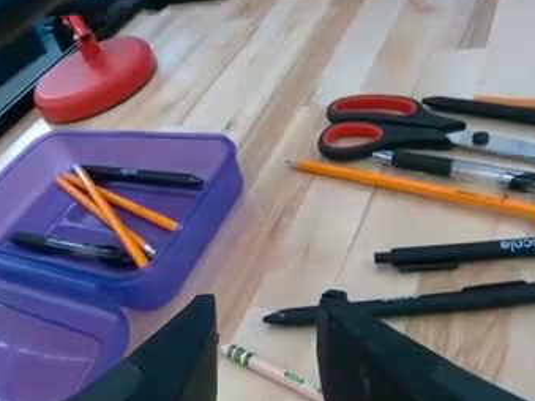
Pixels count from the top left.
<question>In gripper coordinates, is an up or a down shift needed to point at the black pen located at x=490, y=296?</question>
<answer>down</answer>
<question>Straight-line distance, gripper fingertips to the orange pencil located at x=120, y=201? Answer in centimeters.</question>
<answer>around 31.2cm</answer>
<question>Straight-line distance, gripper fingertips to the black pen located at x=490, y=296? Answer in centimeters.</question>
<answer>around 18.3cm</answer>
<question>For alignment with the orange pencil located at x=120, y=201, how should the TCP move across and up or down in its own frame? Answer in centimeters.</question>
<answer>left: 9.3cm, then down: 6.2cm</answer>
